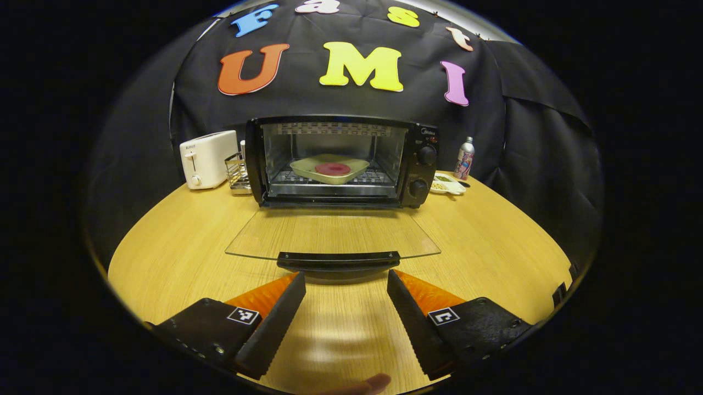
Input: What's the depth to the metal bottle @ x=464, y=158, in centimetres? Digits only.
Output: 49.3
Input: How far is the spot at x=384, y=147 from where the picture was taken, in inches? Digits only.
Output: 14.4
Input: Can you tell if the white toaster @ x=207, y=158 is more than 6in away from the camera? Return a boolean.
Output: true
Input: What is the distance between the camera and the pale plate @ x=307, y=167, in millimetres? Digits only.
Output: 354
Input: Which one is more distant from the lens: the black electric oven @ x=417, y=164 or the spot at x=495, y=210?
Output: spot at x=495, y=210
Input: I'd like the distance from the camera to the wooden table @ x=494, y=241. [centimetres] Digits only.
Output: 24.7
